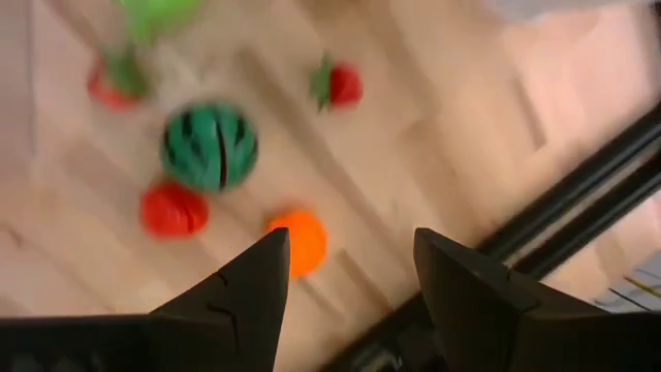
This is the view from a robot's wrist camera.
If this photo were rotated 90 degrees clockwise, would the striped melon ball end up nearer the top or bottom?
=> Top
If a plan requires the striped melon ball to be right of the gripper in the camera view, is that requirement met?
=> No
